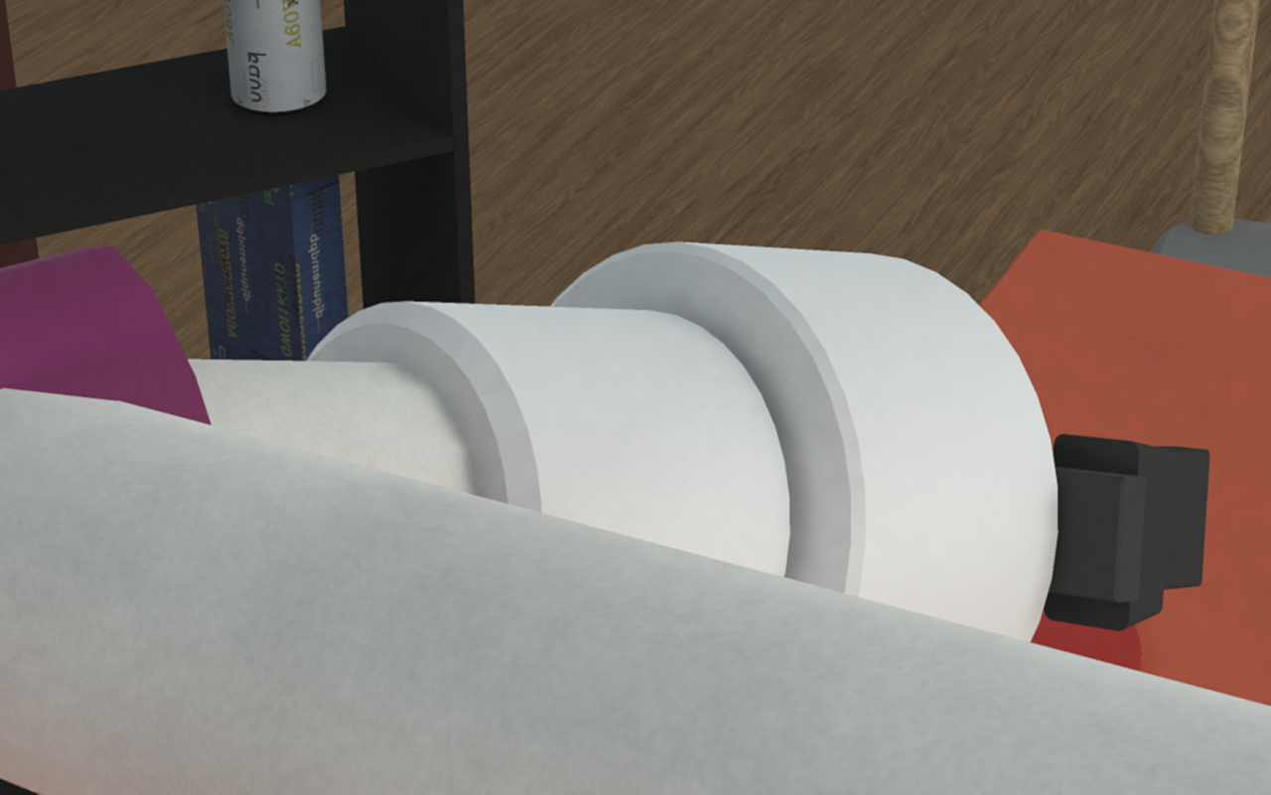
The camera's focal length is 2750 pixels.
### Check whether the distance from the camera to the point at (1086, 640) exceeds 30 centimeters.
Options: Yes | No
Yes

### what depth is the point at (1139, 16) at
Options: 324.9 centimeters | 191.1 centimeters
324.9 centimeters

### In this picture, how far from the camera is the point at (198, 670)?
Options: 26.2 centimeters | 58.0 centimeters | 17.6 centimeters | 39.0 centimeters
26.2 centimeters

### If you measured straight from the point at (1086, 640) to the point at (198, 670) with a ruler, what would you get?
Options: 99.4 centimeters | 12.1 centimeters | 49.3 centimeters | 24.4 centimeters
49.3 centimeters

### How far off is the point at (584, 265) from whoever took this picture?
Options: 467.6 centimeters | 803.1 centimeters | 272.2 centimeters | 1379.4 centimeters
272.2 centimeters

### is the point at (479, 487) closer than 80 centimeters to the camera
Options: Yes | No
Yes

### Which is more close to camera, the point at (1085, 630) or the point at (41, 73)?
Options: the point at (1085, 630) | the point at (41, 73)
the point at (1085, 630)

